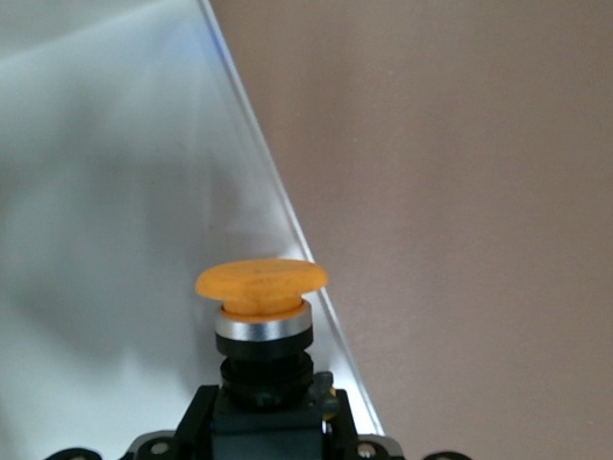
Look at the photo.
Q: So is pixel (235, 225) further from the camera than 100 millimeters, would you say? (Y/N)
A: Y
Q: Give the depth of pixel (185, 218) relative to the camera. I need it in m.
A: ~0.224 meters
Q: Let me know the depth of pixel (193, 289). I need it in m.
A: ~0.220 meters
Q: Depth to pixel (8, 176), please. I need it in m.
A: ~0.203 meters
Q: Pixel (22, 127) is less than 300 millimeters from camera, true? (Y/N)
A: Y
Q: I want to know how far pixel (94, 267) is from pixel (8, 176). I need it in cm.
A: ~5.5 centimeters
